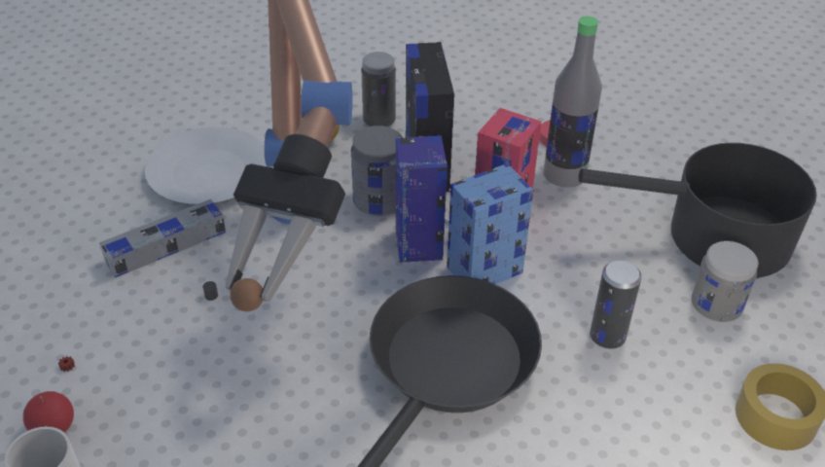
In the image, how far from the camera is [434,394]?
1.274 m

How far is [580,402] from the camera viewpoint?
4.173 feet

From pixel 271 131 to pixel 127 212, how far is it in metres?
0.299

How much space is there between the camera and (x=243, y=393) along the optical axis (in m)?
1.278

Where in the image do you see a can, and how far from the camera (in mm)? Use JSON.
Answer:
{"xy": [615, 304], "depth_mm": 1273}

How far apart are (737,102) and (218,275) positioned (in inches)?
41.00

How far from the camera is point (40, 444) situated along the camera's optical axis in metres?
1.134

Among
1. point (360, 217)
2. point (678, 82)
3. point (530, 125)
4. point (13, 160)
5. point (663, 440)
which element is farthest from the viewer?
point (678, 82)

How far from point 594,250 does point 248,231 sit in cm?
57.8

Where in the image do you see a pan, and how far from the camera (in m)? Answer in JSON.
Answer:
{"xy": [450, 349], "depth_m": 1.332}

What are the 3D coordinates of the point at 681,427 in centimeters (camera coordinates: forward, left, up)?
(124.3, -35.9, -25.9)

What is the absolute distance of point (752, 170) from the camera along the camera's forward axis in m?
1.536

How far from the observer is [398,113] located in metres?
1.760

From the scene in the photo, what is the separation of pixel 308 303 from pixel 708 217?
2.017ft

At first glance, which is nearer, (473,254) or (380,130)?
(473,254)

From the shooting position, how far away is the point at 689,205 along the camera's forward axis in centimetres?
143.4

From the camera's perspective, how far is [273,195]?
1215mm

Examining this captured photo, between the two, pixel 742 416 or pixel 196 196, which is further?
pixel 196 196

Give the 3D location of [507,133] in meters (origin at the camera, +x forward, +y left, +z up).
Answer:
(1.410, -0.143, 0.151)
